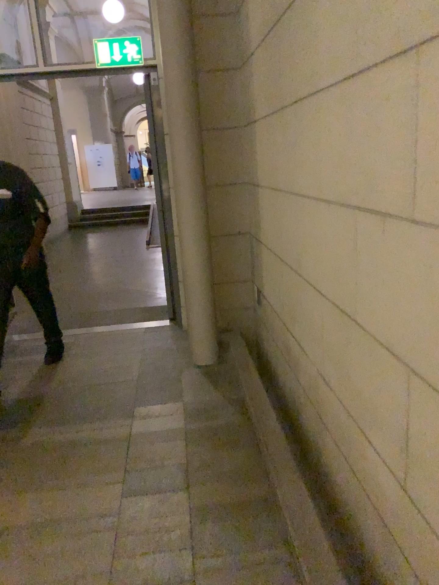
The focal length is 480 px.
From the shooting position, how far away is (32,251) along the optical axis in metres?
3.35

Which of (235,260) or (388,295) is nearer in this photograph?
(388,295)

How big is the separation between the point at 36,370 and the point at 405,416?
2927 mm

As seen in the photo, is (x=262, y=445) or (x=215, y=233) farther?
(x=215, y=233)

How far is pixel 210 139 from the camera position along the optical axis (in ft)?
12.3

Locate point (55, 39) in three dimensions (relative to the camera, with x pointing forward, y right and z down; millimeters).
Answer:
(3729, -1260, -1905)

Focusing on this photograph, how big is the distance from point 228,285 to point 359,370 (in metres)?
2.33

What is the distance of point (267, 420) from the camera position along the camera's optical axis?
2.62 m

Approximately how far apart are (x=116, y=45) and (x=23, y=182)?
55.2 inches

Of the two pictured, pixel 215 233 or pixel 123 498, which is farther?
pixel 215 233

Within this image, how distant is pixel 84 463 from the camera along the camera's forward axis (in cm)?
242

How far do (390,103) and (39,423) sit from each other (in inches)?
99.5

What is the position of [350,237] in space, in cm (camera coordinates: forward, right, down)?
(167, 45, -17)

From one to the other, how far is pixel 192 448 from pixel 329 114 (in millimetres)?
1724

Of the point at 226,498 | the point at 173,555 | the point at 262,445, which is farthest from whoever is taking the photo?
the point at 262,445

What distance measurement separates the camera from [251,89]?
307cm

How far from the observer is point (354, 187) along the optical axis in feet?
5.17

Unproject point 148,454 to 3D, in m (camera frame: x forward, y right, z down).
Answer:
(2.46, -0.36, 0.86)

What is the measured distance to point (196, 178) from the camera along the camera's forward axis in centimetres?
316

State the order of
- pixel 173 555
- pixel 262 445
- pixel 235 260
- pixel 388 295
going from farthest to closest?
pixel 235 260, pixel 262 445, pixel 173 555, pixel 388 295

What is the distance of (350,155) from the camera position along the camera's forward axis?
1.58m

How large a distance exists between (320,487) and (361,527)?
1.74 ft

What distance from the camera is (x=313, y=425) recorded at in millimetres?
2451
